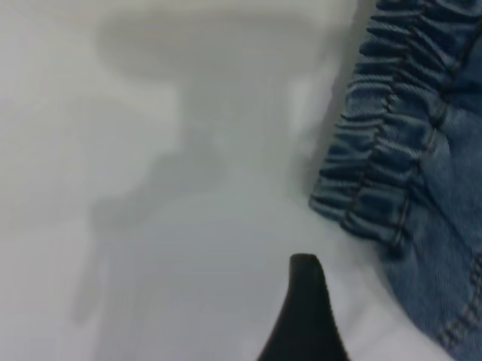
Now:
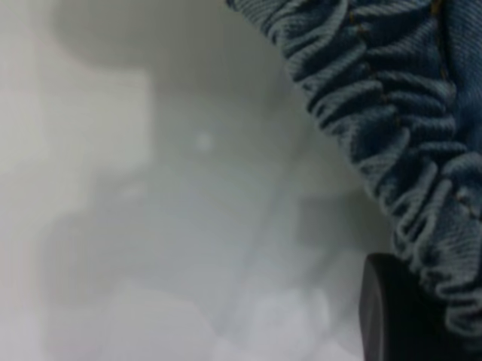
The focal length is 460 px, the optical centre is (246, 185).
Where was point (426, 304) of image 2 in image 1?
on the gripper
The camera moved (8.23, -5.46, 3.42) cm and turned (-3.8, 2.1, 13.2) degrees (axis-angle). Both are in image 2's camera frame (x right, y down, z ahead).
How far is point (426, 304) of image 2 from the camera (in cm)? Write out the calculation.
Match in image 1: it moves with the camera, so can't triangulate
Depth ≈ 10.3 cm
